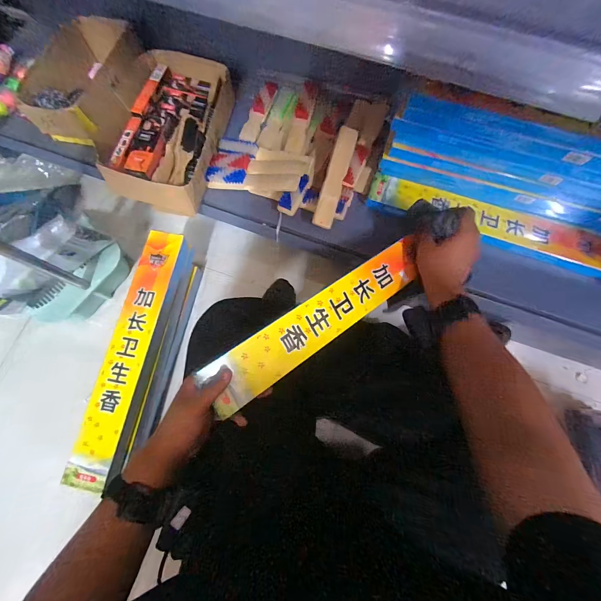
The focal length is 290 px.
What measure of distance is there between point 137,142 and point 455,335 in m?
0.70

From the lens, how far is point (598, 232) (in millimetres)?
580

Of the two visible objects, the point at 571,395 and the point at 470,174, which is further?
the point at 571,395

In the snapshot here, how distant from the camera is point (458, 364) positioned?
0.43 meters

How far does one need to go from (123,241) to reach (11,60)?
0.50 m

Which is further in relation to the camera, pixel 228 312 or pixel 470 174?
pixel 470 174

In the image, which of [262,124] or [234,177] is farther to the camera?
[262,124]

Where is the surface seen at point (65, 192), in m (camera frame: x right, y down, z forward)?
(-0.624, -0.287, 0.742)

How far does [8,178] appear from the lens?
76.6cm

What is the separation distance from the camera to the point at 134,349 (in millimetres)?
555

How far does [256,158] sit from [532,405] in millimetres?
619

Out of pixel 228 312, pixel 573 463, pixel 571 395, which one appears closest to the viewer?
pixel 573 463

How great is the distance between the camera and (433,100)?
47.9 cm

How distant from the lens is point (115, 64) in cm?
59.8

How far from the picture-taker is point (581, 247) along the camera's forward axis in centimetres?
60.6

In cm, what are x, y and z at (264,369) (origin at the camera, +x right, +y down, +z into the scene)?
(-5.3, 9.8, 41.5)

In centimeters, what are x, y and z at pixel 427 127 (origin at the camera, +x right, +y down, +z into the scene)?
(21.8, -29.9, 51.6)

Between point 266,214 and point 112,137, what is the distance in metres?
0.41

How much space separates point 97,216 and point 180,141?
0.36m

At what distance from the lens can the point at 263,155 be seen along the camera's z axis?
621 mm

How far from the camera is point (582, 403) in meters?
0.71

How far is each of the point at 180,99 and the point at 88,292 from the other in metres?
0.49

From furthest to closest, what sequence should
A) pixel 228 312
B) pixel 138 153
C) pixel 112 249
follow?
pixel 112 249 > pixel 138 153 > pixel 228 312
